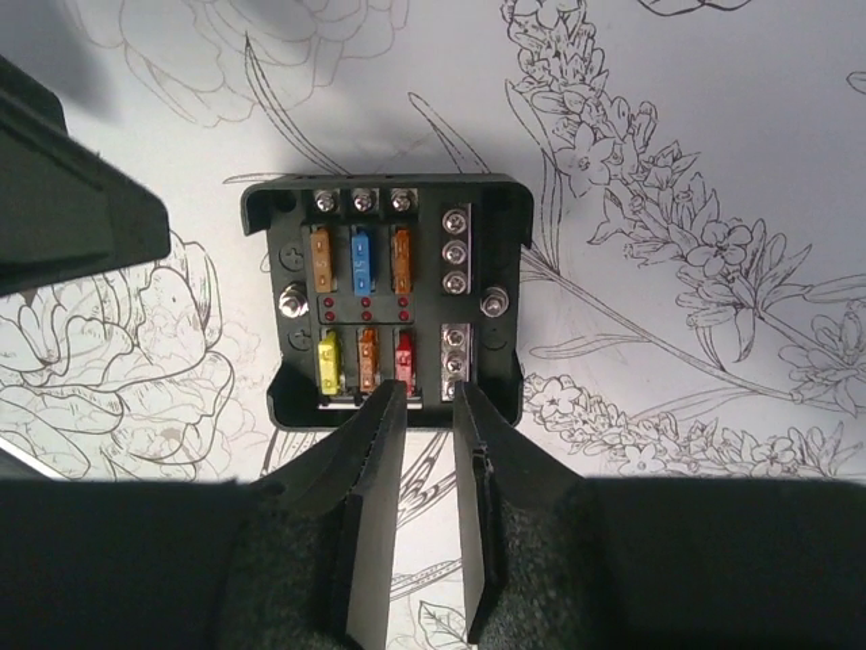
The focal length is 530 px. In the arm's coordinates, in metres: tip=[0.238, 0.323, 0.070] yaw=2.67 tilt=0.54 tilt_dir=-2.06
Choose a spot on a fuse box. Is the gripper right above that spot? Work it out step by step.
Fuse box: pixel (386, 305)
Where the gripper would land: (420, 345)
Gap right in the image ≈ -0.012 m
Gap up in the image ≈ 0.014 m
Image right, in the arm's axes = (cos(yaw), sin(yaw)) = (cos(2.67), sin(2.67)) = (-0.891, 0.454)
Image up, in the arm's axes = (-sin(yaw), cos(yaw)) = (-0.454, -0.891)
Move = gap right · image right + gap up · image up = -0.012 · (-0.891, 0.454) + 0.014 · (-0.454, -0.891) = (0.004, -0.018) m
Target = tip + move = (0.238, 0.323) + (0.004, -0.018) = (0.242, 0.305) m
Distance to move = √(0.004² + (-0.018)²) = 0.018 m
Lined up (within 0.02 m)? 0.018 < 0.02, so yes
